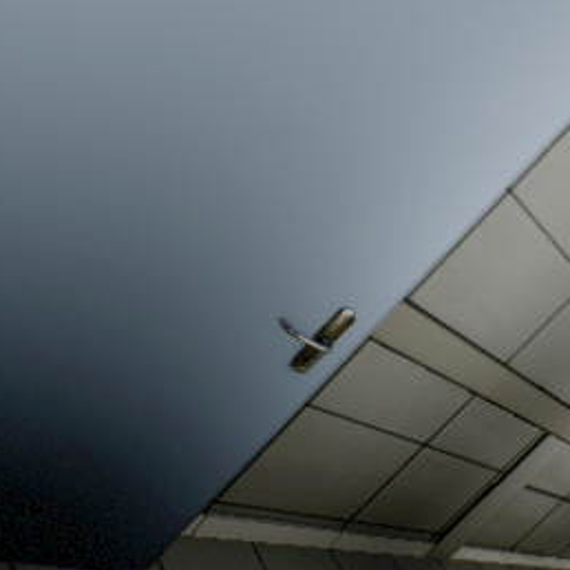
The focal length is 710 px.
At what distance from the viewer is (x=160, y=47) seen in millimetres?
1324

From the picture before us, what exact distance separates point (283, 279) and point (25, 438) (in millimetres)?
685

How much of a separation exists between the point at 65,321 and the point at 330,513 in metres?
1.76

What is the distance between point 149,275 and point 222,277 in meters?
0.16

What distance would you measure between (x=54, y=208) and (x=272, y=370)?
704 millimetres

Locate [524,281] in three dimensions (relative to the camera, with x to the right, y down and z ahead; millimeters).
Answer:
(903, -9, 2528)

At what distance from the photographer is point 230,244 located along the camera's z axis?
1.61 m

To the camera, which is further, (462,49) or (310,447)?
(310,447)

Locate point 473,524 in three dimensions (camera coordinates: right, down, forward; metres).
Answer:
(1.06, 1.34, 3.73)

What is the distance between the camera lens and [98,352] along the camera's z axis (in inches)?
65.1

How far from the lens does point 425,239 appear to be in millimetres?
1813

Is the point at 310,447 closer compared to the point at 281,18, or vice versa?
the point at 281,18

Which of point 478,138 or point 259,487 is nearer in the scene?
point 478,138

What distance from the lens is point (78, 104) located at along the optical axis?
52.6 inches

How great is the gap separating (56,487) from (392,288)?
97 cm

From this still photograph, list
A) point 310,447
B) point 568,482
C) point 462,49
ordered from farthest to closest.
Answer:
point 568,482
point 310,447
point 462,49

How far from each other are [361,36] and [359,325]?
2.52 ft

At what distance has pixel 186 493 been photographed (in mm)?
2042

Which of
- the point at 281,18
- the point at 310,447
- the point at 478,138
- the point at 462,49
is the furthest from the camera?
the point at 310,447

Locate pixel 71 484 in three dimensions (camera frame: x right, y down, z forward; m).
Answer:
(-0.51, 0.51, 1.86)

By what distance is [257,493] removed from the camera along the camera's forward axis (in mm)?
2610

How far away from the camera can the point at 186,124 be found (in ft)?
4.66

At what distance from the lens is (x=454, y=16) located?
1.48 meters
